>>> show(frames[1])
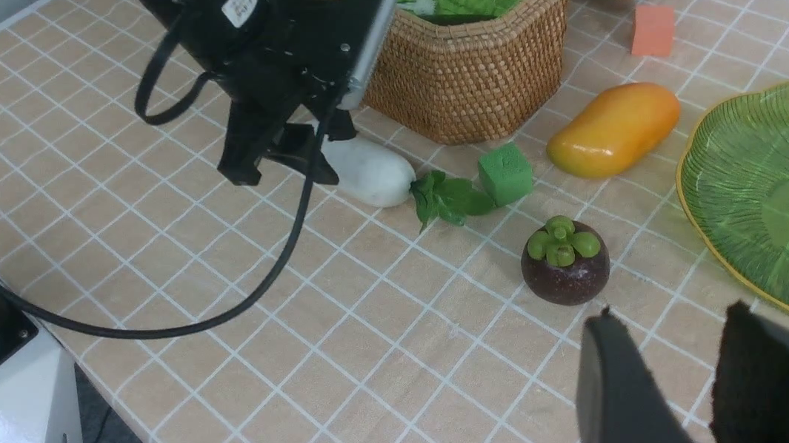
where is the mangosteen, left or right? right
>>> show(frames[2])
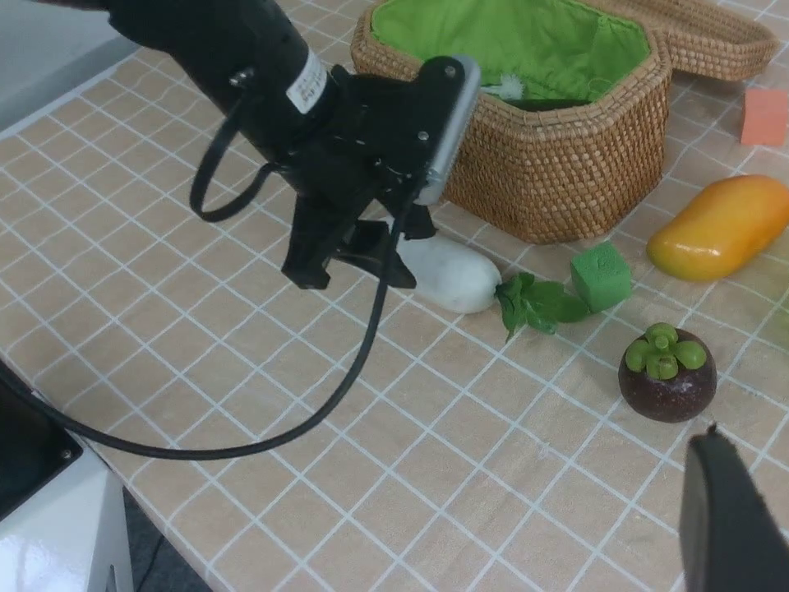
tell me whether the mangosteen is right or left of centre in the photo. right
